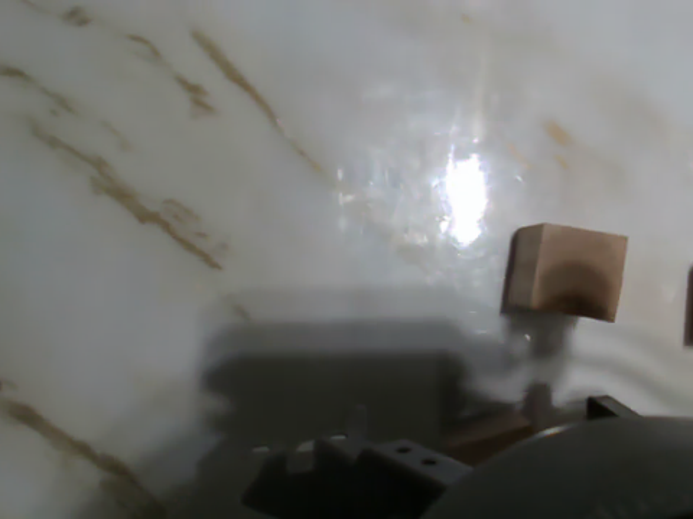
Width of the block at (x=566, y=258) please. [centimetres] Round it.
4 cm
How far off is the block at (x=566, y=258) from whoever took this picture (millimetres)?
220 mm
